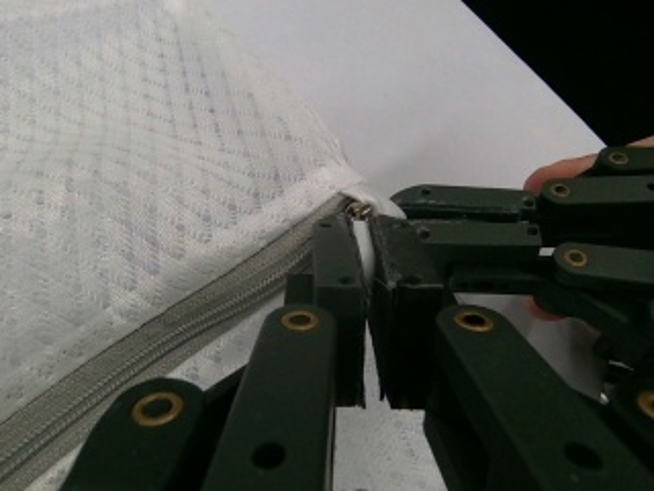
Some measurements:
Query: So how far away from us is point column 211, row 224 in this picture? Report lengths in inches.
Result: ~4.6 inches
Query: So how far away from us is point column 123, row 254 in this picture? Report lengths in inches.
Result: ~4.1 inches
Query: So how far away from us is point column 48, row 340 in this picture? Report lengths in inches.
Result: ~3.7 inches
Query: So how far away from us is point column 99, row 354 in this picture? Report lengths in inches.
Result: ~3.8 inches
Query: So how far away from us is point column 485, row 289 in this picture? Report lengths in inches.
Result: ~5.4 inches
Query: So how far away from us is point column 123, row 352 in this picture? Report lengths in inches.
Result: ~3.9 inches
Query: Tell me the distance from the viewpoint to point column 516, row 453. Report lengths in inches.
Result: ~1.9 inches
